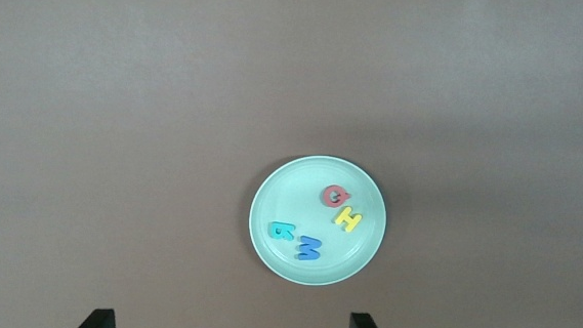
For the mint green plate, the width is 0.200 metres.
The small yellow H-shaped foam letter @ (344, 216) and the mint green plate @ (297, 235) sit about 0.076 metres from each other.
The distance between the camera and the mint green plate comes out to 0.609 metres.
